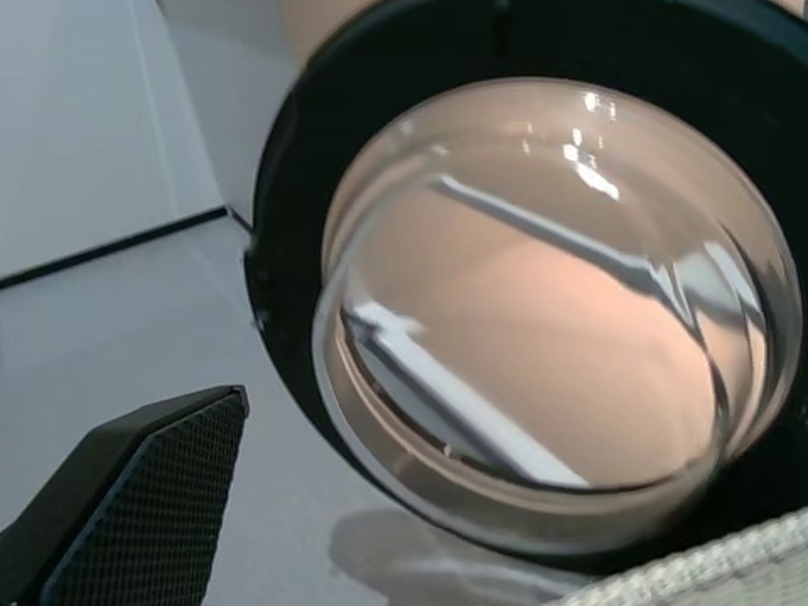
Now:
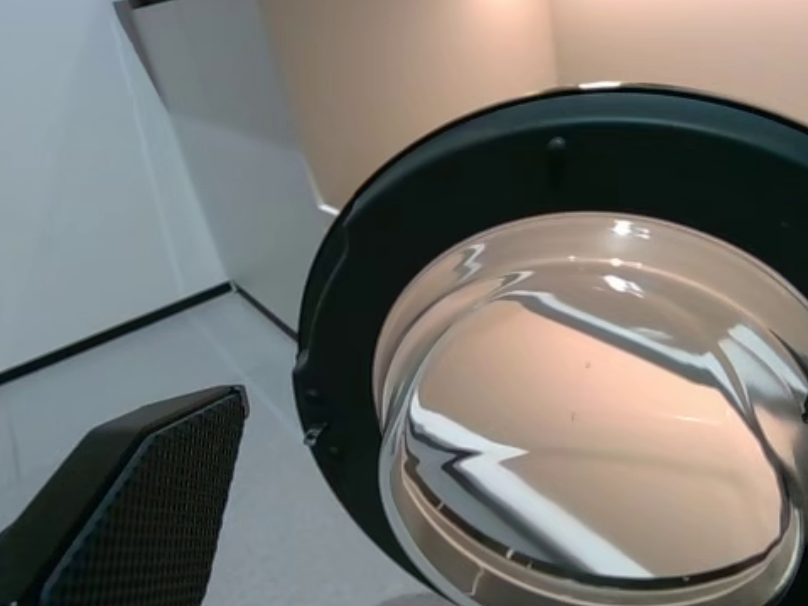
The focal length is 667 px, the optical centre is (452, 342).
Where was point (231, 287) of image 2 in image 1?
[227, 212]
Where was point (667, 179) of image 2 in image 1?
[614, 44]
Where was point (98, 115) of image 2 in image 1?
[94, 21]
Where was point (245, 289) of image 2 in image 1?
[239, 212]
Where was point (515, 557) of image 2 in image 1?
[453, 455]
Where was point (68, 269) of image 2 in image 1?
[60, 180]
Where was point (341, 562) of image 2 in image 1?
[310, 477]
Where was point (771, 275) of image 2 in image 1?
[717, 156]
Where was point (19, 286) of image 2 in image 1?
[10, 193]
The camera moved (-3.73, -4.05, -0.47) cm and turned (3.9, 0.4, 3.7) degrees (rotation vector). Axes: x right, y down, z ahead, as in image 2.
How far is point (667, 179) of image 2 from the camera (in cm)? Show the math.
In image 1: (614, 44)
Lens distortion: small
With the camera's turn undone = (614, 44) rotated by (-3.9, -0.4, -3.7) degrees = (587, 88)
Disparity in y = 88 - 179 = -91 px
Pixels from centre = 88 - 342 = -254 px
Depth = (focal length * move down - pixels from centre * move ahead) / disparity = (667 * (-4.05) - (-254) * (-0.47)) / (-91) = (-2701.35 - 119.38) / (-91) = -2820.73 / (-91) = 31.0 cm
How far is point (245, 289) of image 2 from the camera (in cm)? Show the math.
In image 1: (239, 212)
Lens distortion: small
With the camera's turn undone = (239, 212) rotated by (-3.9, -0.4, -3.7) degrees = (230, 272)
Disparity in y = 272 - 289 = -17 px
Pixels from centre = 272 - 342 = -70 px
Depth = (focal length * move down - pixels from centre * move ahead) / disparity = (667 * (-4.05) - (-70) * (-0.47)) / (-17) = (-2701.35 - 32.9) / (-17) = -2734.25 / (-17) = 160.8 cm
